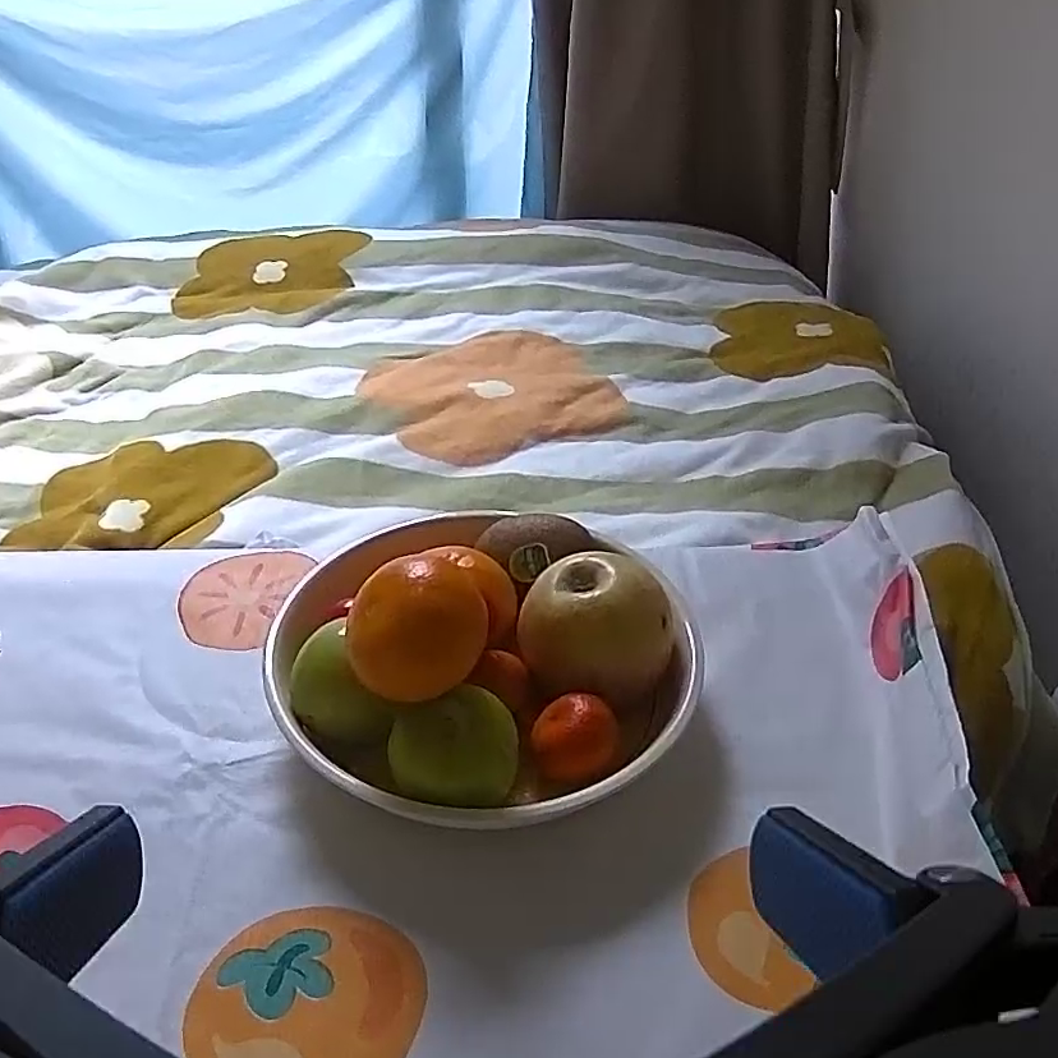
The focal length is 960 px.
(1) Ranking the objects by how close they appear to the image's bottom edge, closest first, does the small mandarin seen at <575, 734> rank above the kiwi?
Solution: yes
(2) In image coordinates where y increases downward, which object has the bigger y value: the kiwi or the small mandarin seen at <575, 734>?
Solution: the small mandarin
